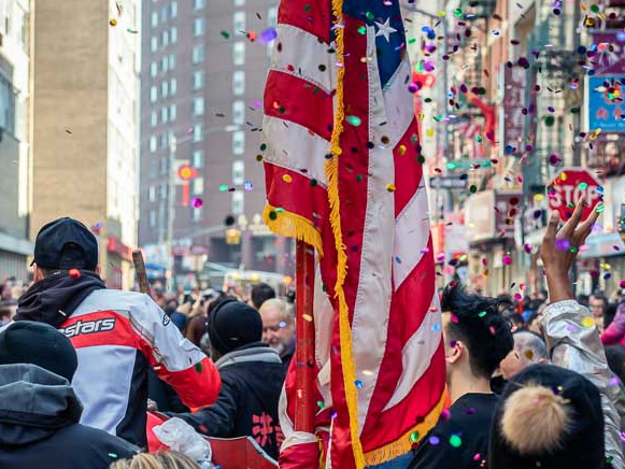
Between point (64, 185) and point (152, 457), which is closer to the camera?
point (152, 457)

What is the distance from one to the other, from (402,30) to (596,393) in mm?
3174

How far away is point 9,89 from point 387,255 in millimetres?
45053

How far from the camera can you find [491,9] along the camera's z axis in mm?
53632

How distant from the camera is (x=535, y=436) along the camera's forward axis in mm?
3130

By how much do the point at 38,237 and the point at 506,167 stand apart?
40761mm

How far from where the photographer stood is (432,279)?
5966mm

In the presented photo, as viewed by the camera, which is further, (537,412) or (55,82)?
(55,82)

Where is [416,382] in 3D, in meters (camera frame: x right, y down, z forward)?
(0.45, 0.64, 5.78)

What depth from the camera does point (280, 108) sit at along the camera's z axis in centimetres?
579

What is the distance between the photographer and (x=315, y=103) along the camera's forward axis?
5.84 meters

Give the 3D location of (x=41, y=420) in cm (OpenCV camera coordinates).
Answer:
(-83, 57, 402)

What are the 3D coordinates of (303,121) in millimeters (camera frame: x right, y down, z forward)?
(-38, -495, 5813)

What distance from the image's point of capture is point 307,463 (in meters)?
5.47

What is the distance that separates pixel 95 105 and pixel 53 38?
3.81 metres

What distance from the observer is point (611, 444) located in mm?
4940

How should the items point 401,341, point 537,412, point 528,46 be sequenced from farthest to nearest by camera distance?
point 528,46
point 401,341
point 537,412

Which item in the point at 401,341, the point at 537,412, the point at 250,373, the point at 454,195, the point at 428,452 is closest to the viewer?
the point at 537,412

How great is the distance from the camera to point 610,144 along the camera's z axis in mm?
35472

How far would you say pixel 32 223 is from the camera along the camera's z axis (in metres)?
62.7

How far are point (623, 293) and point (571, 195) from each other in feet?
11.4

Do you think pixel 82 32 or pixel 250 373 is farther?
pixel 82 32

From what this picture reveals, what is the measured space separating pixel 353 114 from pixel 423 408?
1.35 m
